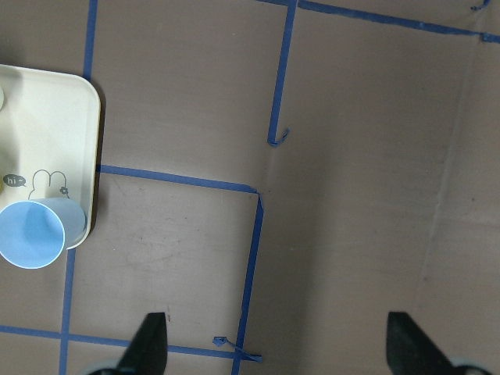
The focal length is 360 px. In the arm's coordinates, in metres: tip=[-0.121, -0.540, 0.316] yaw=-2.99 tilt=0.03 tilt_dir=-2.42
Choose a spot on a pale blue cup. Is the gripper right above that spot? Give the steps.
Pale blue cup: at (39, 228)
Spot straight below the gripper: (257, 208)
Offset right in the image ≈ -0.280 m
Offset up in the image ≈ -0.016 m
Image right, in the arm's axes = (cos(yaw), sin(yaw)) = (cos(-2.99), sin(-2.99)) = (-0.989, -0.151)
Image up, in the arm's axes = (-sin(yaw), cos(yaw)) = (0.151, -0.989)
Move = offset right × image right + offset up × image up = -0.280 × (-0.989, -0.151) + (-0.016) × (0.151, -0.989) = (0.275, 0.058) m
Goal = tip + move = (-0.121, -0.540) + (0.275, 0.058) = (0.154, -0.482) m
Length of the move = √(0.275² + 0.058²) = 0.281 m
Lined up (within 0.02 m)? 0.281 ≥ 0.02, so no
